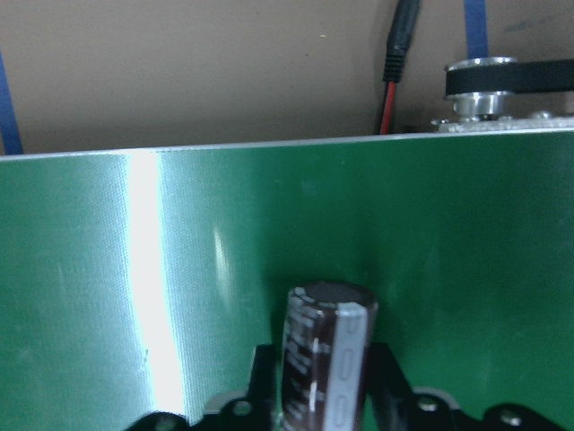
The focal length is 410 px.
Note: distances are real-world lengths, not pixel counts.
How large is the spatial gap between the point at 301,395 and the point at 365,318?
34 millimetres

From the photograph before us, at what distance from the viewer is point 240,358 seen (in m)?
0.166

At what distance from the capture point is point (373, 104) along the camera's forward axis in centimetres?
20.9

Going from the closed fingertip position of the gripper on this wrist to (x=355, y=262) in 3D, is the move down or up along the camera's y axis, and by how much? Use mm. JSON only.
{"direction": "up", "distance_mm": 41}

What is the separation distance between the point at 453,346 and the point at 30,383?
0.572 feet

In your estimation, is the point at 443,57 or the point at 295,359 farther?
the point at 443,57

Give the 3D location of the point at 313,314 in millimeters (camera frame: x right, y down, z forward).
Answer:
(7, 33, 134)

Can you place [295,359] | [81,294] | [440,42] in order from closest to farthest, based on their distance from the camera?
1. [295,359]
2. [81,294]
3. [440,42]

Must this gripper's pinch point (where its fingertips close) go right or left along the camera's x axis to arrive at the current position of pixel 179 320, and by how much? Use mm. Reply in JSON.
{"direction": "left", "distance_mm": 55}

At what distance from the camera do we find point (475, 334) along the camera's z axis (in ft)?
0.522

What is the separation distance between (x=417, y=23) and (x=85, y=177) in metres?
0.166

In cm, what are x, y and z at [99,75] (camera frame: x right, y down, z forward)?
(-10.0, -7.1, 21.4)

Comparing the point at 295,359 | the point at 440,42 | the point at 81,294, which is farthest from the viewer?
the point at 440,42

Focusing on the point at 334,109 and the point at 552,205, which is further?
the point at 334,109

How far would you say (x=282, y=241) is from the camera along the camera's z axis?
15.6cm

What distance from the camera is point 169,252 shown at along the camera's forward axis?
0.523 feet

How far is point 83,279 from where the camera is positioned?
16.4cm

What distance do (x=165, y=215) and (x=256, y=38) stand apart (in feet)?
0.348

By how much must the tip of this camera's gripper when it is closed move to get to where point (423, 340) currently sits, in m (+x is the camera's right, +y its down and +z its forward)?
(0.040, -0.010, 0.001)

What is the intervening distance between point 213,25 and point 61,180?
0.353 ft

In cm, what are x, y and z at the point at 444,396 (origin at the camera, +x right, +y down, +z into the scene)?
(5.9, 7.1, 16.1)

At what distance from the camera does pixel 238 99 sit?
213mm

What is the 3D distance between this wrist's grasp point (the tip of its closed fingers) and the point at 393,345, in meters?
0.030

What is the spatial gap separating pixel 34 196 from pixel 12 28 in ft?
0.373

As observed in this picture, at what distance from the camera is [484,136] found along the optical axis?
0.475 feet

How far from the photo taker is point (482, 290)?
6.14 inches
